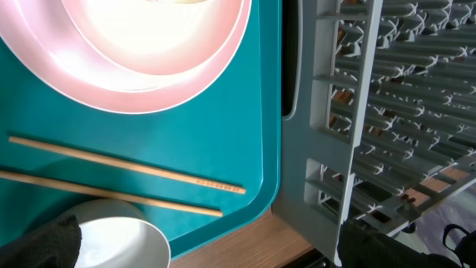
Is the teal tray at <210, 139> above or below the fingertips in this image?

above

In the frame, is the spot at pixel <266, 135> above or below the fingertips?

above

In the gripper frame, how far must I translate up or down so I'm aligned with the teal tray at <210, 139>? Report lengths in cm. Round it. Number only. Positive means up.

-6

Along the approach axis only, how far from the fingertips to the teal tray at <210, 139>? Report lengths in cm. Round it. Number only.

18

